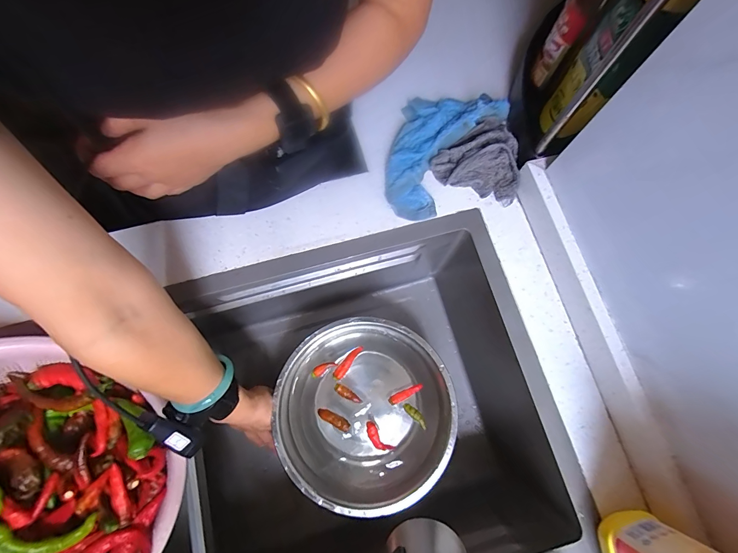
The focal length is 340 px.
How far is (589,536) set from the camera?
35.0 centimetres

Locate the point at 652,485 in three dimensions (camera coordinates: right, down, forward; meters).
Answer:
(0.292, 0.215, 0.348)

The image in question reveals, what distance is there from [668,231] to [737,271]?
0.072 m

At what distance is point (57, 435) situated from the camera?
40.2 cm

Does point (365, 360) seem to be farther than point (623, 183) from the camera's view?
Yes

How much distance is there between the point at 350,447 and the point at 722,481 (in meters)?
0.423

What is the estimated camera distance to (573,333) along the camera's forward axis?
0.402m

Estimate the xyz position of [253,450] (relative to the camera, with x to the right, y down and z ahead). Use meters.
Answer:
(-0.192, 0.290, 0.563)

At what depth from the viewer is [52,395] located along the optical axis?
40.1 cm

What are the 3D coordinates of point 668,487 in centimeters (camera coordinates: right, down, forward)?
(29.6, 20.8, 33.4)

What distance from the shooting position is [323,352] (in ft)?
1.802

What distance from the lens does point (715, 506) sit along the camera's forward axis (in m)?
0.298

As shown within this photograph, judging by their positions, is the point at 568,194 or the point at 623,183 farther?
the point at 568,194

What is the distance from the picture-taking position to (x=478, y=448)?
1.789 feet

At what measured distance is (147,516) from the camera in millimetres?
378

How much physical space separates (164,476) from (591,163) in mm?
651

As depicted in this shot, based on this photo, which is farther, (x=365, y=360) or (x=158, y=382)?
(x=365, y=360)

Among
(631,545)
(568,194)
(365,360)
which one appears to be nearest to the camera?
(631,545)

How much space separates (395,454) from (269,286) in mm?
306

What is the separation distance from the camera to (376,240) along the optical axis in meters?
0.417

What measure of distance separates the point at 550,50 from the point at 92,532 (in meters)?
0.763

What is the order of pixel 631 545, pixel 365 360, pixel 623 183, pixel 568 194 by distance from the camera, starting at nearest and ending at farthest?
pixel 631 545 → pixel 623 183 → pixel 568 194 → pixel 365 360

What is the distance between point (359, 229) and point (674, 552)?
0.413 meters
